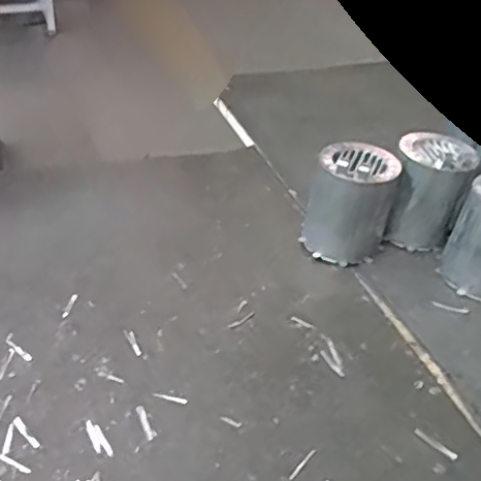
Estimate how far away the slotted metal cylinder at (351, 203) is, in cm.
70.0
